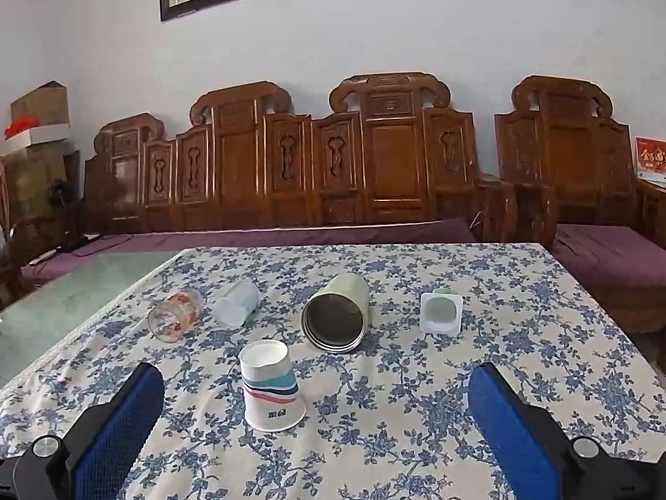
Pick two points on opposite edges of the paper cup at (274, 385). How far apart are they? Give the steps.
True span: about 5.8 cm
Endpoints: (242, 388), (296, 383)
Span in the image = sqrt((296 - 242)^2 + (388 - 383)^2) = 54 px
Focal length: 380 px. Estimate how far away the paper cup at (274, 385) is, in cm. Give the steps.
Depth = focal length * true span / span in the image = 380 * 5.8 / 54 = 40.8 cm
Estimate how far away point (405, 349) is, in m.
0.521
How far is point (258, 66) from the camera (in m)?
1.620
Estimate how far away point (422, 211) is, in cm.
152.6
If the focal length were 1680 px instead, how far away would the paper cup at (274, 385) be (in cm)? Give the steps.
Depth = focal length * true span / span in the image = 1680 * 5.8 / 54 = 180.4 cm
